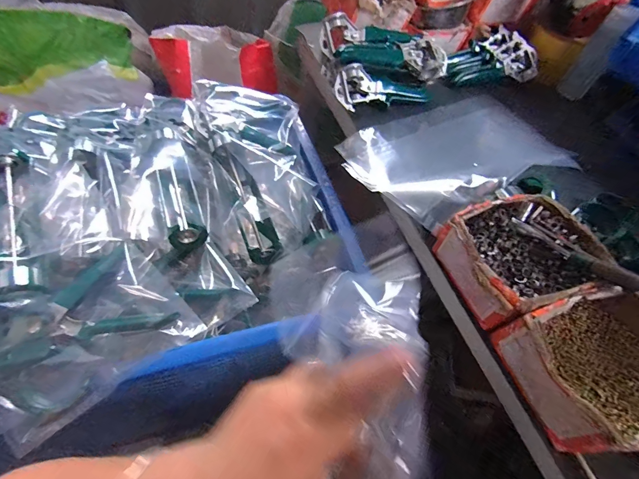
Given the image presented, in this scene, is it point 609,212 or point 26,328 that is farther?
point 609,212

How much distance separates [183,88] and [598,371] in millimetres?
976

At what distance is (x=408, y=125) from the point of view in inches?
25.31

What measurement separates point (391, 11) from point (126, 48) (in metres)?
0.62

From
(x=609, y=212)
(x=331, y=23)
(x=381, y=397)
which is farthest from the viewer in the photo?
(x=331, y=23)

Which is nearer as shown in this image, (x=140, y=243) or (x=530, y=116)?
(x=140, y=243)

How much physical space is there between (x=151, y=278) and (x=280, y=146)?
33.7cm

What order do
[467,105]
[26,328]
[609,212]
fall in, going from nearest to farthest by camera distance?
[26,328], [609,212], [467,105]

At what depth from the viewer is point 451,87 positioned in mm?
715

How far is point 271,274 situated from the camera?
0.57 metres

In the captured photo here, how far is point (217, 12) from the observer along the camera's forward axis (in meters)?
1.25

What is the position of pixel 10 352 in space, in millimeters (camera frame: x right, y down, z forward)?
(-337, 123, 365)

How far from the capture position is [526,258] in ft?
1.37

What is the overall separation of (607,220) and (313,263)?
44.2 cm

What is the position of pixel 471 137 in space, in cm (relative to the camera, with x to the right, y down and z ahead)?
(28.4, -19.1, 62.5)

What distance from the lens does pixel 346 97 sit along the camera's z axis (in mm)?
615

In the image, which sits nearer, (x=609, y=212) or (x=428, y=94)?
(x=609, y=212)

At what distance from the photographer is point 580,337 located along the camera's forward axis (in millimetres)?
384

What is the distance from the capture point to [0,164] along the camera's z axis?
482mm

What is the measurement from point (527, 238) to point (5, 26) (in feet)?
3.25

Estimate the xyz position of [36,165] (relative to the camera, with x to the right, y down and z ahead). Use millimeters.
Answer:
(-458, -120, 542)

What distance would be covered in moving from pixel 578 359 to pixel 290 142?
56.9 centimetres

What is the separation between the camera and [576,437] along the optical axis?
1.057 feet
